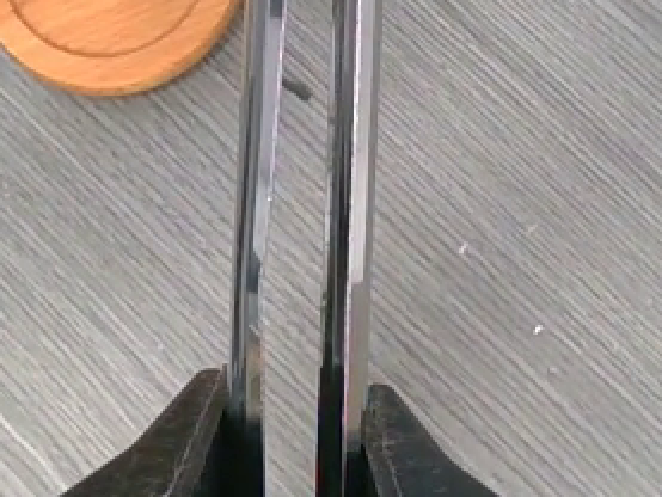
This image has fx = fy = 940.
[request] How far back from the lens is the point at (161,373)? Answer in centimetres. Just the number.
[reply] 29.8
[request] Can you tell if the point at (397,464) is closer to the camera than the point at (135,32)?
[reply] Yes
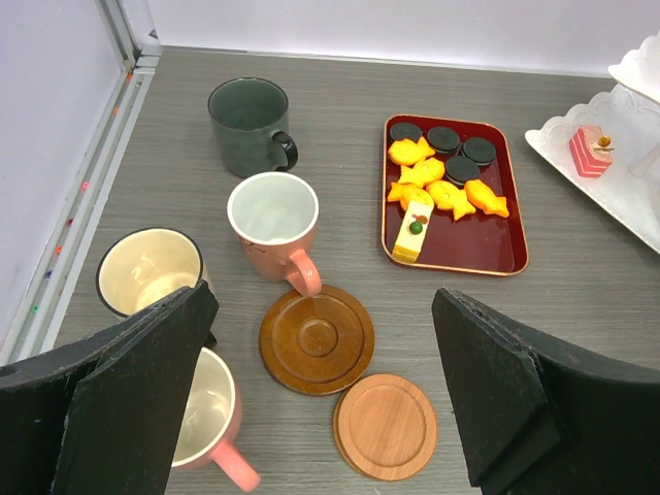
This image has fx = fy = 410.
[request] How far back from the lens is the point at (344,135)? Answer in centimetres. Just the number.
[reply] 55.7
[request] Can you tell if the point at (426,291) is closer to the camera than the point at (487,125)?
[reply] Yes
